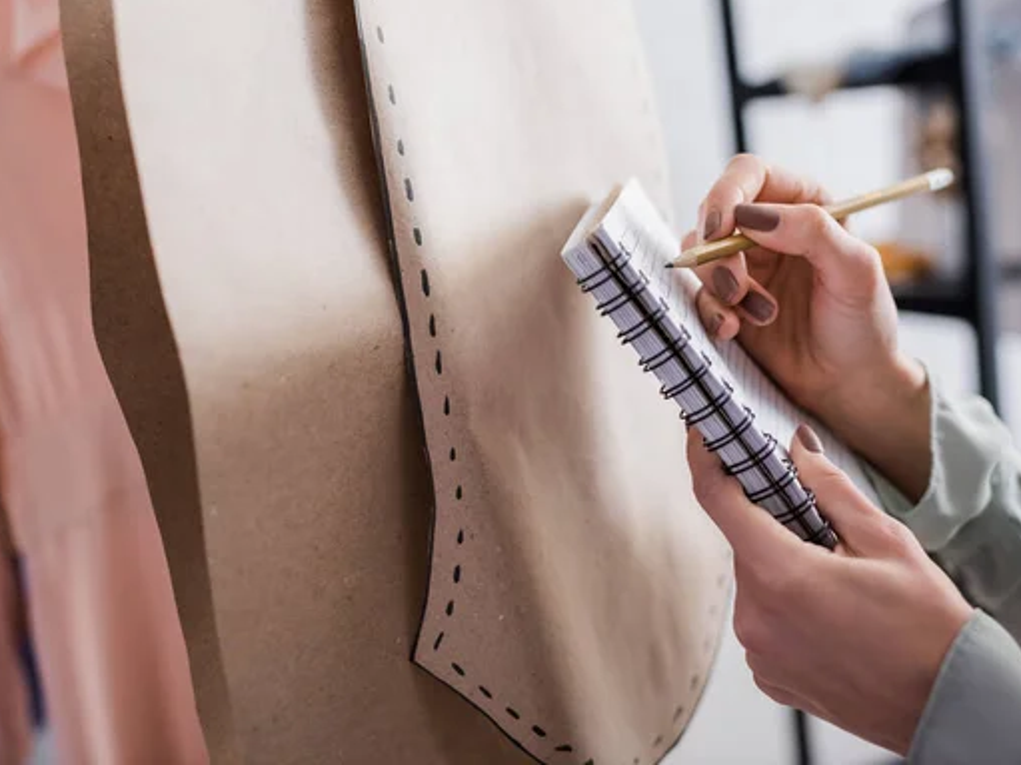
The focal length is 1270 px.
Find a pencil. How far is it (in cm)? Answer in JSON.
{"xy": [834, 210], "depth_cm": 66.6}
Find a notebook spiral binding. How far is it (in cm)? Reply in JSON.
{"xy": [700, 390], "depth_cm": 56.9}
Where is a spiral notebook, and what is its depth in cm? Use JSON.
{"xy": [698, 360], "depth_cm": 56.4}
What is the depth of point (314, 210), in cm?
54.1
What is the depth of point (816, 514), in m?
0.587
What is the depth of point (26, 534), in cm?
72.8
